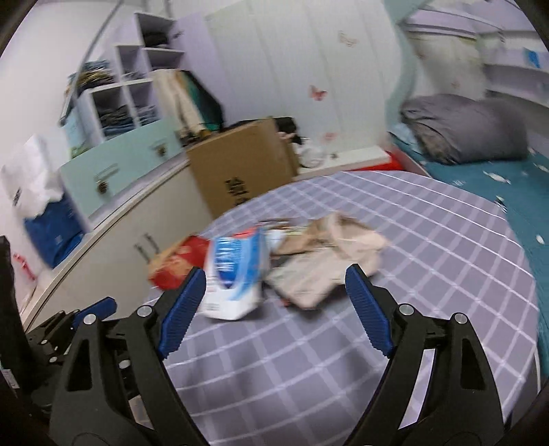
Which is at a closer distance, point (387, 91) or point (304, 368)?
point (304, 368)

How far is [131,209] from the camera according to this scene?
71.8 cm

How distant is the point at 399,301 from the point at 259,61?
1699 millimetres

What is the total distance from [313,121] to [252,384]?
1641 mm

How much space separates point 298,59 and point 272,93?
1.122 feet

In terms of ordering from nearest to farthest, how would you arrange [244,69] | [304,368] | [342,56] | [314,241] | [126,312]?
[304,368], [314,241], [126,312], [342,56], [244,69]

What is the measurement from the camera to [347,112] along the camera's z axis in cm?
141.7

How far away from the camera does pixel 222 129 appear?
4.574 ft

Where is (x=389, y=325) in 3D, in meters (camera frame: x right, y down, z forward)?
(0.043, 0.043, 0.062)

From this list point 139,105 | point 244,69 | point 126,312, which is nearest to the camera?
point 126,312

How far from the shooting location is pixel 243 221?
419mm

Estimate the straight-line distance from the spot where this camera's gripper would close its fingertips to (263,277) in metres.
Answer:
0.116

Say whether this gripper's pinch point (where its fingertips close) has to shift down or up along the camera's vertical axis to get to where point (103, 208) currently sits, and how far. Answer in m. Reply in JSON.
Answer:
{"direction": "up", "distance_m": 0.053}

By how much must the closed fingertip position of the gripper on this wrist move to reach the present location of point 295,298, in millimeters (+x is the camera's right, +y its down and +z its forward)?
(19, 47, 63)

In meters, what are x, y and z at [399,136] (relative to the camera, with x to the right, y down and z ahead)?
(0.905, -0.551, 1.282)

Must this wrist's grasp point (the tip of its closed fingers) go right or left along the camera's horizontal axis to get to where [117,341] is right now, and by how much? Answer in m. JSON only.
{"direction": "left", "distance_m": 0.062}

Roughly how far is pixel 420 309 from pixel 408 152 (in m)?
1.320

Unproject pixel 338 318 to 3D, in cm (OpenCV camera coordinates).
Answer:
(6.3, 10.7, 18.6)

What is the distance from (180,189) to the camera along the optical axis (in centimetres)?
102.5

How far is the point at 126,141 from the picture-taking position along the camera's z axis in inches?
30.97

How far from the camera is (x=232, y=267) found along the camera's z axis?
26.2cm

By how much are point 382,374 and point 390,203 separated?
26.5 centimetres

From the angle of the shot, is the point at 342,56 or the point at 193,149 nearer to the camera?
the point at 193,149

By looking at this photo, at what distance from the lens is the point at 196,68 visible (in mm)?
1320

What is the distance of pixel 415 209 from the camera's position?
277 millimetres

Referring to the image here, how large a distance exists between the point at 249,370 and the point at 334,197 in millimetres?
319

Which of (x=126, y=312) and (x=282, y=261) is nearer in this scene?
(x=282, y=261)
